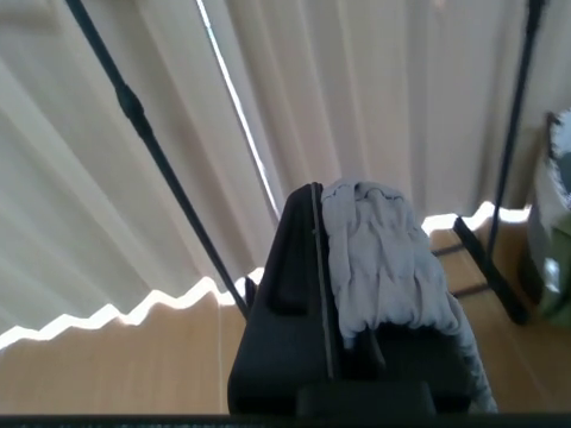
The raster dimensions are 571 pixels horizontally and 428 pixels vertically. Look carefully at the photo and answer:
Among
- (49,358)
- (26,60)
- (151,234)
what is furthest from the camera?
(49,358)

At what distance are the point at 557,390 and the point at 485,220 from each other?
0.562 m

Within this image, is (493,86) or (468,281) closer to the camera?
(493,86)

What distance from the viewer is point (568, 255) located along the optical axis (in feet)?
2.371

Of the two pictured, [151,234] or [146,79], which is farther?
[151,234]

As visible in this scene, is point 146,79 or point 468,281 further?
point 468,281

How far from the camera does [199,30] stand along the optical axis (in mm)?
761

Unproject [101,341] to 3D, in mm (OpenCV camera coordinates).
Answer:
(-635, 442, 1363)

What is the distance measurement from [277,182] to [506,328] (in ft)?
2.458

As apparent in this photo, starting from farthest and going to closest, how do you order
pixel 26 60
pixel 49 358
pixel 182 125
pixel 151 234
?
pixel 49 358
pixel 151 234
pixel 182 125
pixel 26 60

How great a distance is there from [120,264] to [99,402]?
429mm

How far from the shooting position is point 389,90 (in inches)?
36.33

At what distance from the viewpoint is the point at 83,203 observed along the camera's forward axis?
107.0cm

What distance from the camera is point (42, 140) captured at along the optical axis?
35.40 inches

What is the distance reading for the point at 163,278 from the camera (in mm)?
1309

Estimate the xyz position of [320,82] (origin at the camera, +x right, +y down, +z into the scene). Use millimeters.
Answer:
(79, -296, 875)

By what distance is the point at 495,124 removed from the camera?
3.421 feet

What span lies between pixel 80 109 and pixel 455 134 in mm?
942

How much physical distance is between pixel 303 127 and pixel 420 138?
0.330 meters

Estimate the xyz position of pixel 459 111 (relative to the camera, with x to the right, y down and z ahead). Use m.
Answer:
(0.460, -0.272, 1.012)

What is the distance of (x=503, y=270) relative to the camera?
45.89 inches

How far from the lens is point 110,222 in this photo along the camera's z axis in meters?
1.111

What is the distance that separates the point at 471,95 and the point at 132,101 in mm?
806
